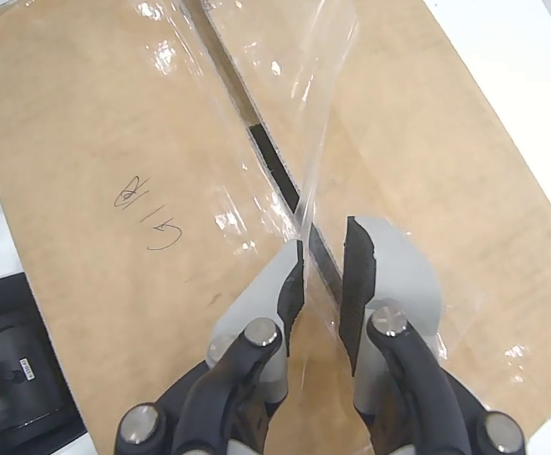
Compute the norm of the vector from pixel (243,225) to pixel (431,302). Give it in centimetres.
Approximately 9.1 centimeters

Compute the norm of the vector from pixel (43,412) to pixel (321,130). Give it in centimetres.
Approximately 75.9 centimeters

Compute the norm of the vector from pixel (17,74) to pixel (105,49). Give it in centimetres.
Approximately 4.5 centimeters

depth check: pixel (431,302) beyond pixel (241,103)?
Nope

So is pixel (243,225) further from the camera than 30 centimeters, would you say?
Nope

For this photo, is pixel (321,130) or pixel (43,412) closer to the camera?
Pixel (321,130)

Where along the depth axis is pixel (105,49), counting from the camera? Give it in centimetres.
Approximately 18.4 centimeters

Depth estimate for pixel (17,74), please. Give it in centimetres.
Approximately 18.5 centimeters

